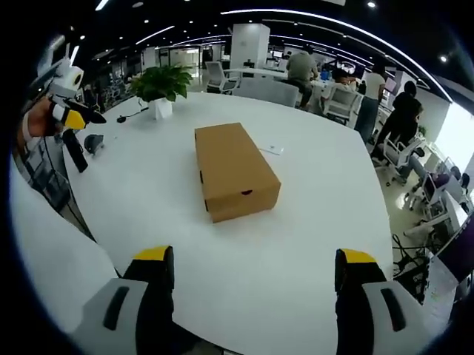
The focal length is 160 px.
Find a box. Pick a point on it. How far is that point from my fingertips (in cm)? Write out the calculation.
Where the fingertips would meet: at (259, 243), depth: about 12.8 cm
Box: at (241, 185), depth: about 30.7 cm
Ahead = object depth - fingertip depth = 30.7 - 12.8 = 17.9 cm
Right of the fingertips: about -2.3 cm
Down from the fingertips: about -4.6 cm
Straight-line distance = sqrt(ahead^2 + right^2 + down^2) = sqrt(17.9^2 + (-2.3)^2 + (-4.6)^2) = 18.6 cm
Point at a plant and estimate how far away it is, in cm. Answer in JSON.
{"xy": [165, 81], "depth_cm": 59.5}
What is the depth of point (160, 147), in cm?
54.4
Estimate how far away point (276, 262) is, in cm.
28.6
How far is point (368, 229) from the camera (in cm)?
33.8
